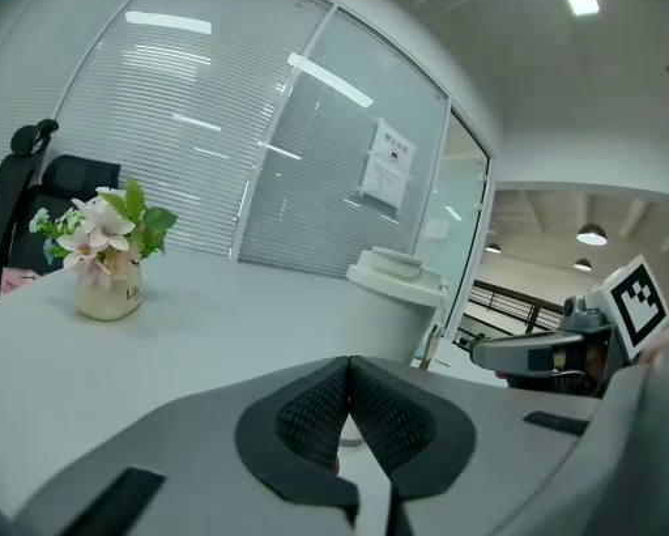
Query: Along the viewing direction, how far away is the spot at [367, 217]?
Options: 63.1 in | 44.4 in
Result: 44.4 in
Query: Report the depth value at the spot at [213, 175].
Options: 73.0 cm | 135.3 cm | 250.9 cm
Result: 73.0 cm
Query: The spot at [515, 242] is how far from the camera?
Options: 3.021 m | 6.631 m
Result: 3.021 m
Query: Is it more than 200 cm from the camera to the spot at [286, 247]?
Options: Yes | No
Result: No
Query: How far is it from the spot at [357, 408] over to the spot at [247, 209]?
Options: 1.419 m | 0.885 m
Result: 0.885 m
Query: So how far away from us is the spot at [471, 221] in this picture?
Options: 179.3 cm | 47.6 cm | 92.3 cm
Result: 179.3 cm
